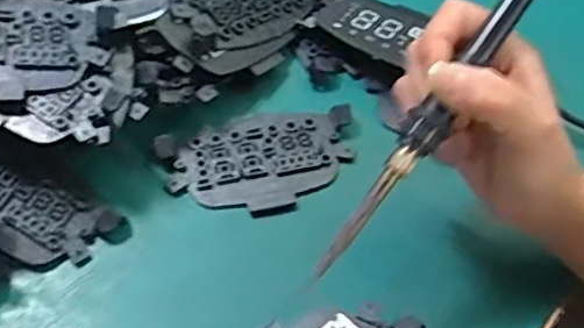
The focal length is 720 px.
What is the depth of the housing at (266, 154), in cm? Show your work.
Endpoints: (164, 187), (352, 150)
Physical size ~ 11.6 cm
Size in pixels = sqrt((352 - 164)**2 + (187 - 150)**2) = 192 px
Depth = focal length * physical size / size in pixels = 720 * 11.6 / 192 = 43.5 cm
